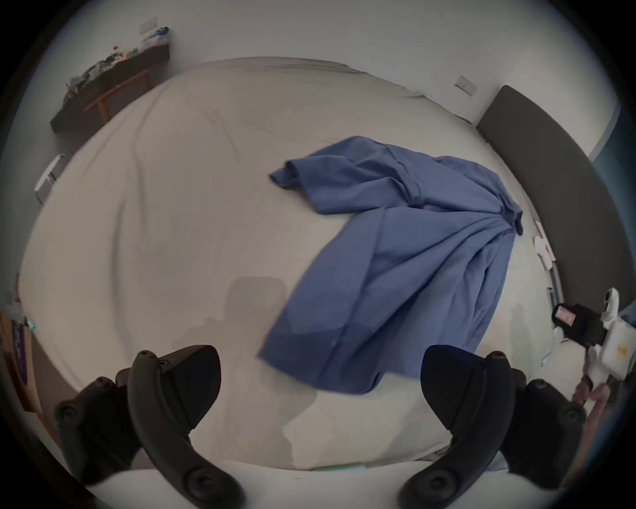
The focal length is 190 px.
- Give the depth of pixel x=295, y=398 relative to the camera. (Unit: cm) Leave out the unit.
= 12.5
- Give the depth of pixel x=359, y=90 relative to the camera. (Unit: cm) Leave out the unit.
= 54.5
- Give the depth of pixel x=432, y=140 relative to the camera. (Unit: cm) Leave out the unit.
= 44.2
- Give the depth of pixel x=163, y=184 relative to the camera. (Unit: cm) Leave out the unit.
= 17.6
